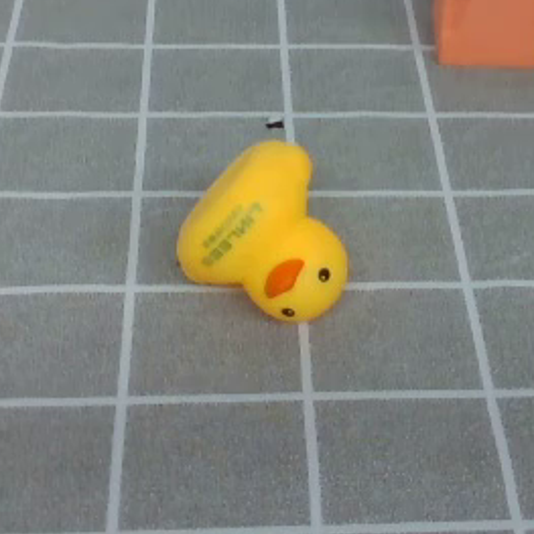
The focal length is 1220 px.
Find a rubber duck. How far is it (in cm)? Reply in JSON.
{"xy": [250, 236], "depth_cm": 33.0}
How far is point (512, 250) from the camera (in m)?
0.375
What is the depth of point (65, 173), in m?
0.389
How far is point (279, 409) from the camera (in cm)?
32.4
